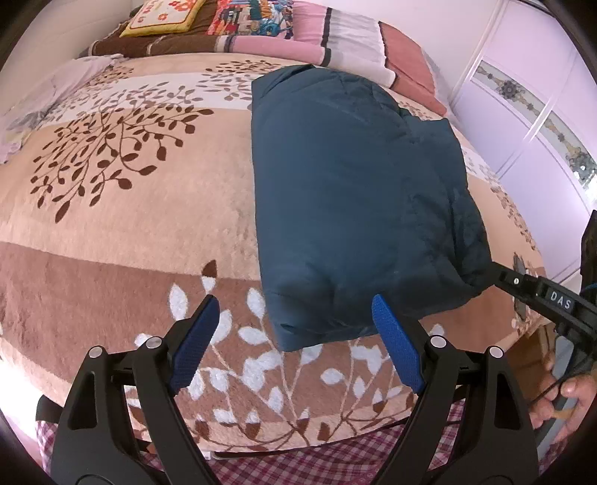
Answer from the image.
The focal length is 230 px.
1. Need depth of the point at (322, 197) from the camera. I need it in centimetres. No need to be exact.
That's 16 centimetres.
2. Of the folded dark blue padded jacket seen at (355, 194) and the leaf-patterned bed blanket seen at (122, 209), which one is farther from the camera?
The leaf-patterned bed blanket is farther.
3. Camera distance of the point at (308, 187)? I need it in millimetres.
164 millimetres, roughly.
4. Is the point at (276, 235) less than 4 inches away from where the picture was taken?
Nope.
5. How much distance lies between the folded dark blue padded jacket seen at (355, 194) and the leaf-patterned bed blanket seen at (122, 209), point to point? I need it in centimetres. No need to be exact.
Somewhere around 24 centimetres.
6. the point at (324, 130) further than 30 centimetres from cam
Nope.
